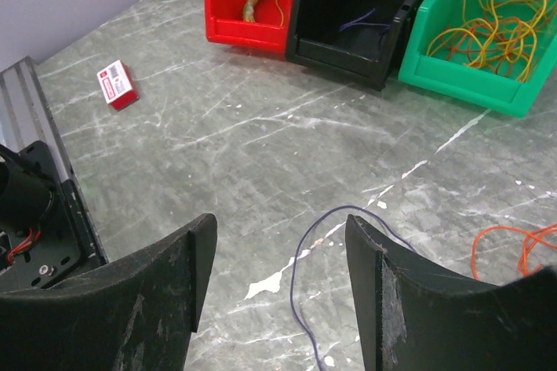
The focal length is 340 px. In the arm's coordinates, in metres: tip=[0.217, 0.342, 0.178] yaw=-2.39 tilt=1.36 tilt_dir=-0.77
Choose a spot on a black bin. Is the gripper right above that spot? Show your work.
Black bin: at (350, 29)
Where the gripper would land: (325, 291)
Gap right in the image ~ 0.044 m
Gap up in the image ~ 0.312 m
Image right, in the arm's axes = (cos(yaw), sin(yaw)) = (cos(-2.39), sin(-2.39)) = (-0.731, -0.683)
Image up, in the arm's axes = (-sin(yaw), cos(yaw)) = (0.683, -0.731)
Move = gap right * image right + gap up * image up = 0.044 * (-0.731, -0.683) + 0.312 * (0.683, -0.731) = (0.181, -0.258) m
New position = tip + move = (0.217, 0.342) + (0.181, -0.258) = (0.398, 0.084) m
Length of the move = sqrt(0.181**2 + (-0.258)**2) = 0.315 m
Lined up (within 0.02 m)? 0.315 >= 0.02, so no
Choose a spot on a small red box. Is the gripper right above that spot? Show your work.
Small red box: at (117, 84)
Where the gripper would land: (325, 291)
Gap right in the image ~ -0.263 m
Gap up in the image ~ 0.266 m
Image right, in the arm's axes = (cos(yaw), sin(yaw)) = (cos(-2.39), sin(-2.39)) = (-0.731, -0.683)
Image up, in the arm's axes = (-sin(yaw), cos(yaw)) = (0.683, -0.731)
Move = gap right * image right + gap up * image up = -0.263 * (-0.731, -0.683) + 0.266 * (0.683, -0.731) = (0.374, -0.015) m
New position = tip + move = (0.217, 0.342) + (0.374, -0.015) = (0.591, 0.327) m
Length of the move = sqrt(0.374**2 + (-0.015)**2) = 0.374 m
Lined up (within 0.02 m)? 0.374 >= 0.02, so no
